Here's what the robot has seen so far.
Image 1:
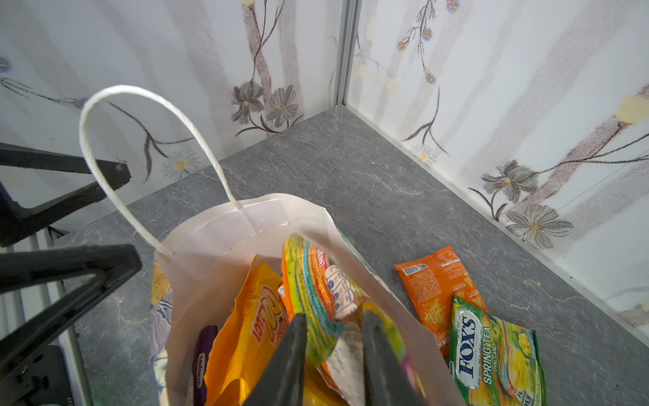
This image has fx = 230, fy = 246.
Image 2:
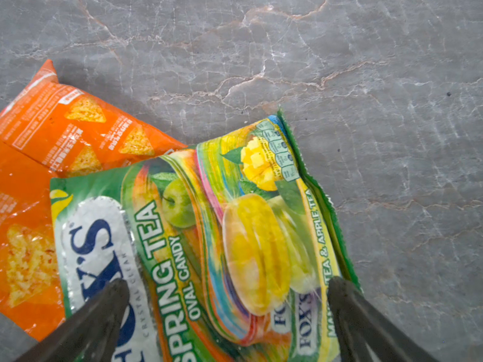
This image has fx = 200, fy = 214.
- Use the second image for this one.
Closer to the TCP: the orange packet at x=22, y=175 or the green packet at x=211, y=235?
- the green packet
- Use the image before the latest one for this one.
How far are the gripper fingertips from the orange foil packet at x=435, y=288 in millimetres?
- 370 millimetres
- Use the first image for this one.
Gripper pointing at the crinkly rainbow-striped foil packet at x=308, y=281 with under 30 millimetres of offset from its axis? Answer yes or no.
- yes
